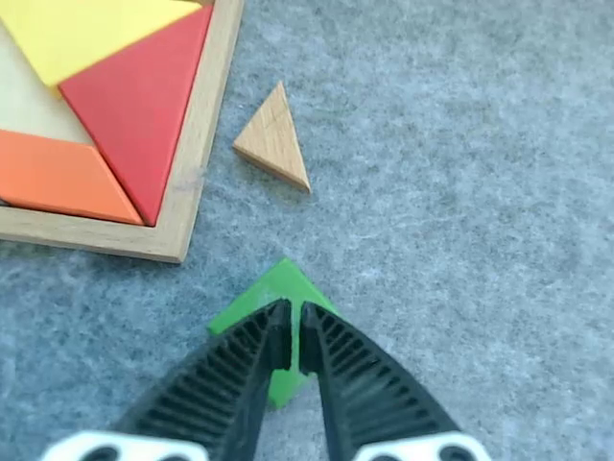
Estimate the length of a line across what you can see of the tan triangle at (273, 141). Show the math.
Real size ≈ 2.3 cm
Edge pixels: (236, 152), (296, 136)
Size in pixels = √((296 - 236)² + (152 - 136)²) = 62 px
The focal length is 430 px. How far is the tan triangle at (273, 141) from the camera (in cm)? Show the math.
Depth = focal length × real size / size in pixels = 430 × 2.3 / 62 = 16.0 cm
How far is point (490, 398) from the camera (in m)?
0.147
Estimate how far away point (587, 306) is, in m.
0.158
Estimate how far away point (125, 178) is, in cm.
15.1
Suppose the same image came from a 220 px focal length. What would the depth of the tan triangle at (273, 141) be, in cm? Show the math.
Depth = focal length × real size / size in pixels = 220 × 2.3 / 62 = 8.2 cm
